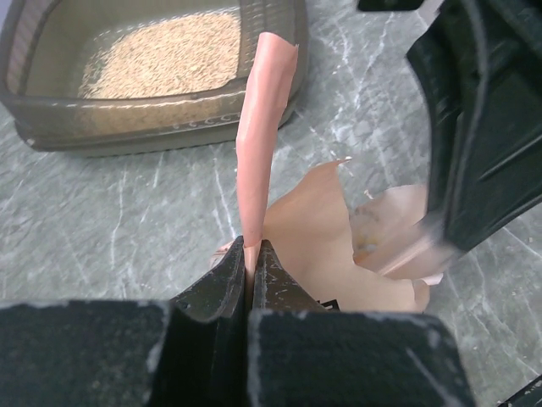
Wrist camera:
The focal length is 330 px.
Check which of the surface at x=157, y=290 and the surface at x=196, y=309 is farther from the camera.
the surface at x=157, y=290
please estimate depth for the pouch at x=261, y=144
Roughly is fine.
10 cm
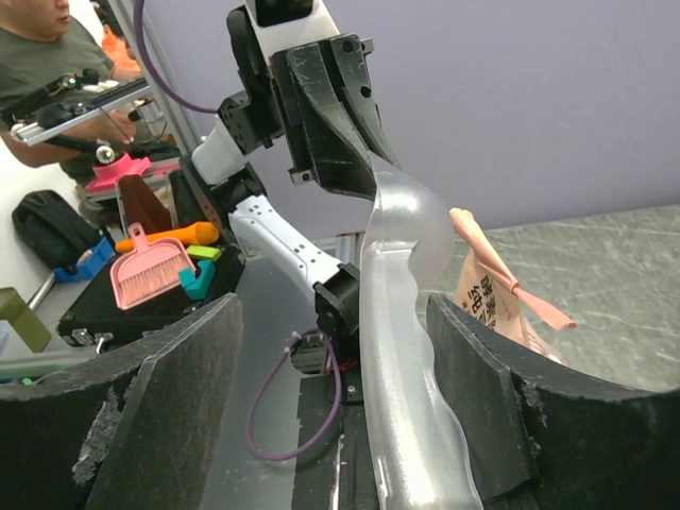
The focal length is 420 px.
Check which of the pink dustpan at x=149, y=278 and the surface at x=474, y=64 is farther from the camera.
the pink dustpan at x=149, y=278
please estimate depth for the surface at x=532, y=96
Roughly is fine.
69 cm
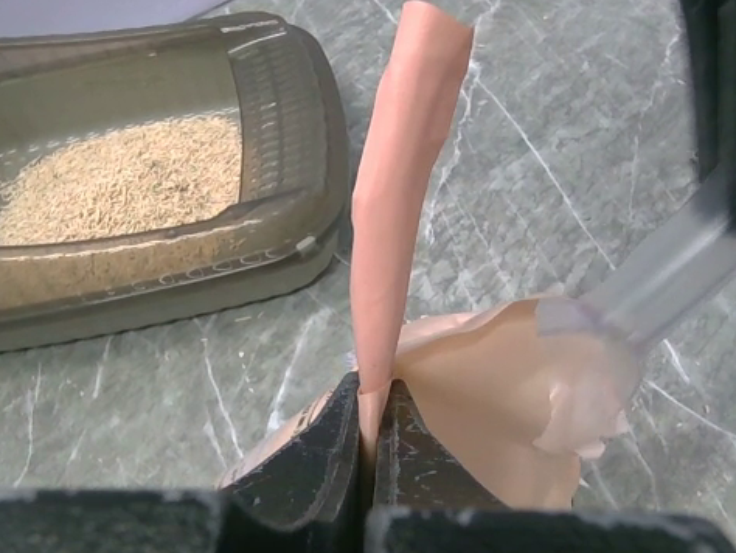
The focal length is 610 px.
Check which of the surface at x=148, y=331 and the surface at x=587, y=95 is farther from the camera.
the surface at x=587, y=95
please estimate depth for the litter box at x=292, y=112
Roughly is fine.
45 cm
